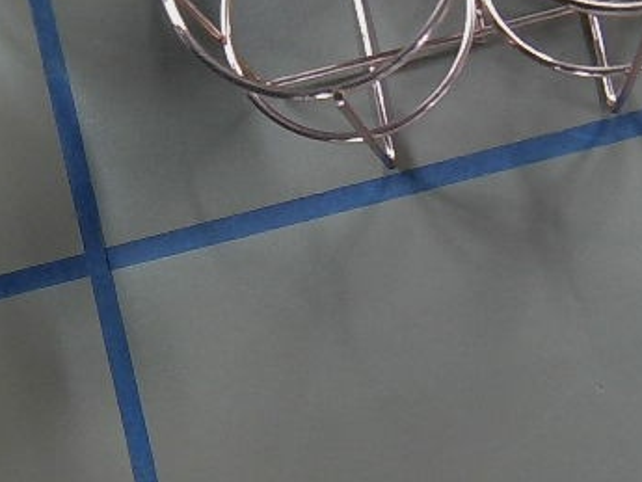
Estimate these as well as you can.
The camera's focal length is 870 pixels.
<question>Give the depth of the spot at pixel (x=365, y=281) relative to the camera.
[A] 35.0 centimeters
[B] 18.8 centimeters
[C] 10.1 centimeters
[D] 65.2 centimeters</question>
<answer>A</answer>
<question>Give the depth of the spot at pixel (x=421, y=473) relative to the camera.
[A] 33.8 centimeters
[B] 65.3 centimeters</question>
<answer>A</answer>
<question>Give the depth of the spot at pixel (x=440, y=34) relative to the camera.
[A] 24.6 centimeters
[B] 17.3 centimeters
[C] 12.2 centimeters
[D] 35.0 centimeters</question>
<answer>D</answer>
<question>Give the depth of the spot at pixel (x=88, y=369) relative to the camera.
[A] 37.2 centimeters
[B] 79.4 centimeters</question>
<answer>A</answer>
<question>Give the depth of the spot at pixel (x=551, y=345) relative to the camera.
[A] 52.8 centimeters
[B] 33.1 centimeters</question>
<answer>B</answer>
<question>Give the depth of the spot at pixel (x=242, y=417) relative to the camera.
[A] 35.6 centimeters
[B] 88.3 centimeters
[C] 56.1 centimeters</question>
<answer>A</answer>
